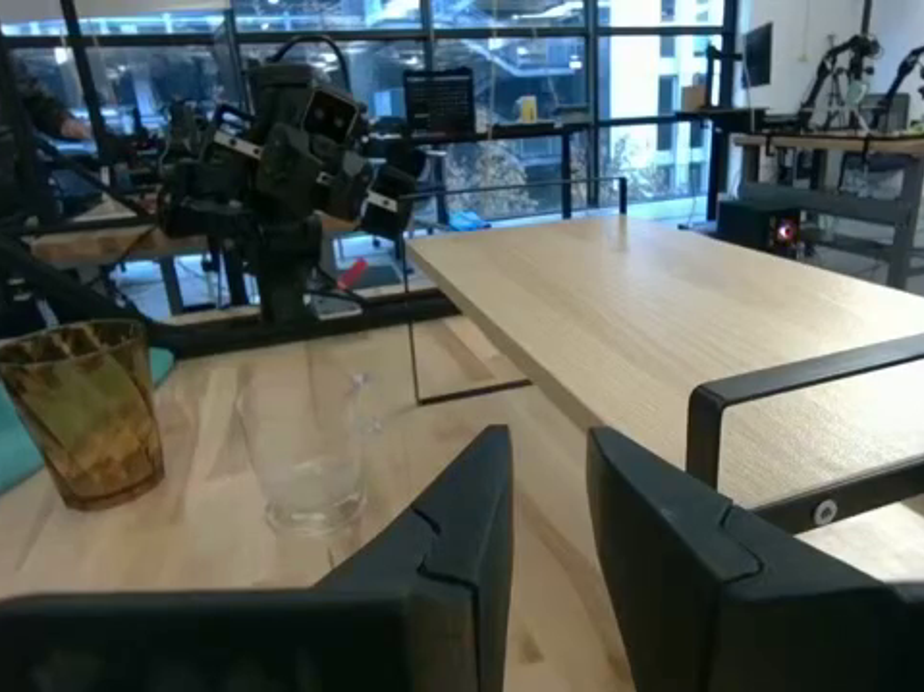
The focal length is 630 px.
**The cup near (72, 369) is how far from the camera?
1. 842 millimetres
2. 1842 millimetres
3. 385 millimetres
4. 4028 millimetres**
3.

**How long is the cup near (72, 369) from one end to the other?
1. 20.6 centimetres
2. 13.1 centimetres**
2.

